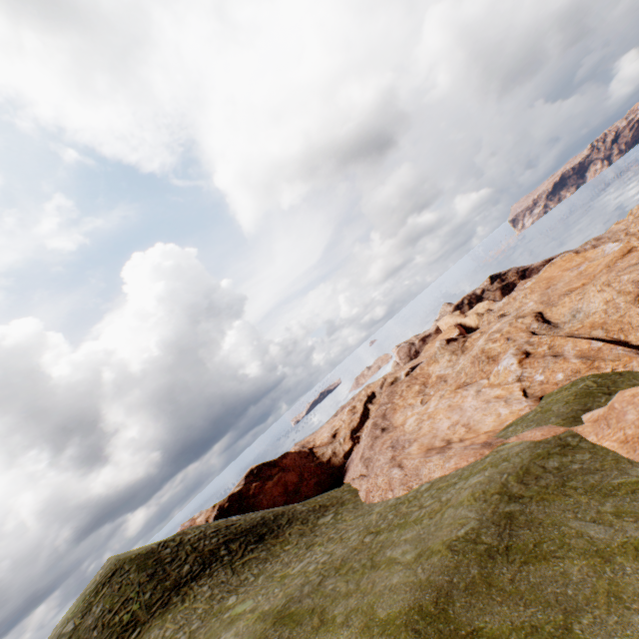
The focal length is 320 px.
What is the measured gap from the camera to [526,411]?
70.4 ft

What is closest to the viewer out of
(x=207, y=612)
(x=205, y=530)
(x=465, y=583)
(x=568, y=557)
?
(x=568, y=557)

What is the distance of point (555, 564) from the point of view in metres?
8.80

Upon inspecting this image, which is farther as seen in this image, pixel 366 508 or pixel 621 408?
pixel 366 508

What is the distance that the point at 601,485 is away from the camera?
1098 cm

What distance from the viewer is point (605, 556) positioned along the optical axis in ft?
27.1

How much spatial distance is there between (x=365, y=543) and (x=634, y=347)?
21.2 metres

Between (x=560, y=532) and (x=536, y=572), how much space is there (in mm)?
1729

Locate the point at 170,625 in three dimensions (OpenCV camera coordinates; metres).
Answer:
(-8.98, 18.41, 19.22)

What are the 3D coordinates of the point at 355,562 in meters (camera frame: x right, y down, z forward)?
(1.76, 11.73, 15.41)

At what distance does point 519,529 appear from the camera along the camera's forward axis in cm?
1073

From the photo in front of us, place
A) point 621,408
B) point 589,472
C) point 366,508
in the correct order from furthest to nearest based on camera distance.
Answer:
point 366,508 → point 621,408 → point 589,472

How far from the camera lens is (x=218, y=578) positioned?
21906 mm

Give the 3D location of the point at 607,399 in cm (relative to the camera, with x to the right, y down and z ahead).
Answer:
(1495, 417, 1658)

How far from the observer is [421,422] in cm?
3097

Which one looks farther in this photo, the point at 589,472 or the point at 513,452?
the point at 513,452

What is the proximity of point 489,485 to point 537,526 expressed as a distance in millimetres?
3648

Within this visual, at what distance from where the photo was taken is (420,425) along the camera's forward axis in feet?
100

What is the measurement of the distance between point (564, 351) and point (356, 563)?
21.3m

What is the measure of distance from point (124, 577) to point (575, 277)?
51.6 m

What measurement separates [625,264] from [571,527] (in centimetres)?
2612

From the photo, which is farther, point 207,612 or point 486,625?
point 207,612

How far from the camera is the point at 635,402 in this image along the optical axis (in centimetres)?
1279
